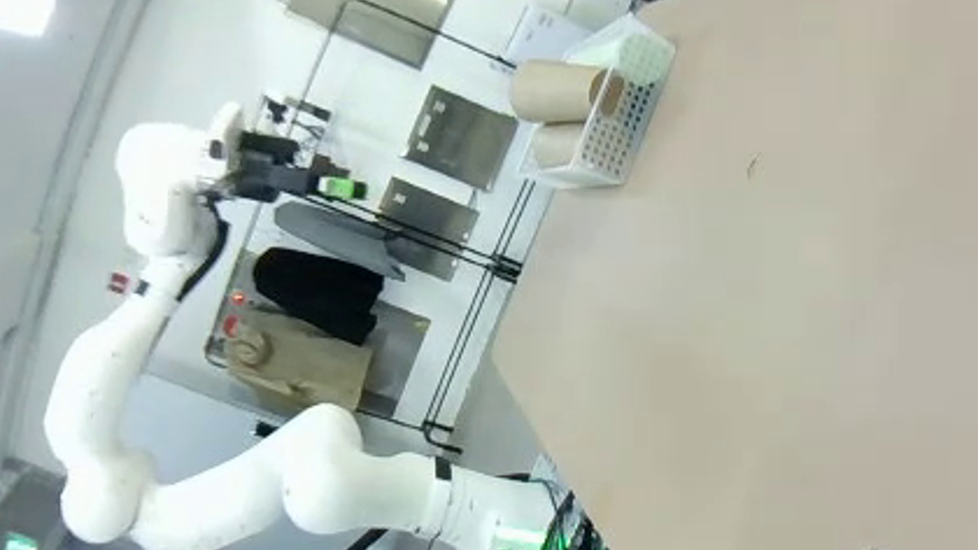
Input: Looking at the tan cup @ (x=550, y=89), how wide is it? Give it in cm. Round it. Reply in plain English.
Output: Side to side, the width of the tan cup @ (x=550, y=89) is about 7 cm.
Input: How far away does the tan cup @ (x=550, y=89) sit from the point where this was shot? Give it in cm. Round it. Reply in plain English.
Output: From where the picture was taken, the tan cup @ (x=550, y=89) is about 102 cm away.
